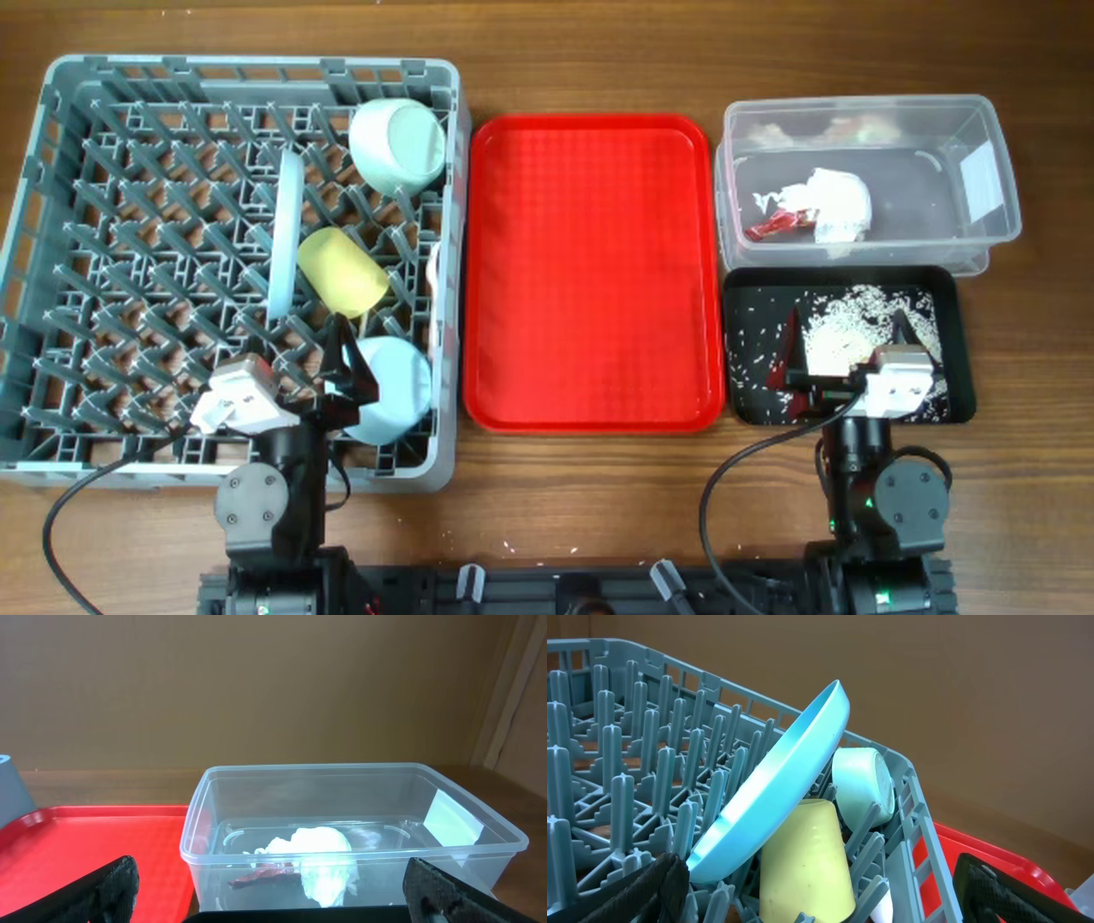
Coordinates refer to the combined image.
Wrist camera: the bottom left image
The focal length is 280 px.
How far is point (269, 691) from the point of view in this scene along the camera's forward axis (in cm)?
57.0

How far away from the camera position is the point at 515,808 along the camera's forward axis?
19.38 inches

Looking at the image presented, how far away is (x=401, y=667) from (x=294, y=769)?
0.355 m

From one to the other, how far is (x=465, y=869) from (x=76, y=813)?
20.73 inches

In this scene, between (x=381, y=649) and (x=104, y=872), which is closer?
(x=104, y=872)

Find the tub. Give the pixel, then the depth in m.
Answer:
(342, 773), 0.399 m

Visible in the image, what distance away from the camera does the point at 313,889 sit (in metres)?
0.301

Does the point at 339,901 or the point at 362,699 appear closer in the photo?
the point at 339,901

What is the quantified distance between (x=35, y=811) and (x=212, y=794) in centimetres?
30.0

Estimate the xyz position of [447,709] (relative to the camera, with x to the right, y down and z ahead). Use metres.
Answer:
(0.386, -0.128, 0.602)

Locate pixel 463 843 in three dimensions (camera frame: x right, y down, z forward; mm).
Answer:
(225, 87, 320)

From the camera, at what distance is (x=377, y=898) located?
25.5 cm

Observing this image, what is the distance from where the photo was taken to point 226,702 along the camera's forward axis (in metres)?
0.575

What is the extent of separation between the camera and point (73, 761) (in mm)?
615

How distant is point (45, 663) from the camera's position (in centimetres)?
53.0

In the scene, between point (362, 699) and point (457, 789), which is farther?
point (362, 699)

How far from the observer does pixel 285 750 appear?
0.625 metres

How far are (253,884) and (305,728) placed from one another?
1.376 feet
